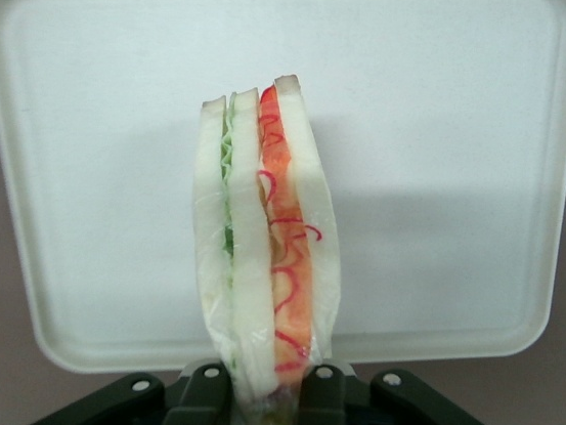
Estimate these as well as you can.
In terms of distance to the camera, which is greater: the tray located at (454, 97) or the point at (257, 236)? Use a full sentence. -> Of the tray located at (454, 97) and the point at (257, 236), the one farther from the camera is the tray located at (454, 97).
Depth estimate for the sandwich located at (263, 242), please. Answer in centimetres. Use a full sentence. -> In this image, the depth of the sandwich located at (263, 242) is roughly 12.6 cm.
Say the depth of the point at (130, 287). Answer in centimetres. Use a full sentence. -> From the lens, the point at (130, 287) is about 29.6 cm away.
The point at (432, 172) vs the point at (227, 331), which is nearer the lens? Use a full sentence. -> Of the point at (227, 331) and the point at (432, 172), the one nearer the lens is the point at (227, 331).
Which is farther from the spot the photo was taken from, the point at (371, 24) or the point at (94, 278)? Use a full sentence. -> Between the point at (371, 24) and the point at (94, 278), the more distant from the lens is the point at (94, 278).
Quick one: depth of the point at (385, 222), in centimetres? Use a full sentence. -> Judging by eye, the point at (385, 222) is 28.1 cm from the camera.
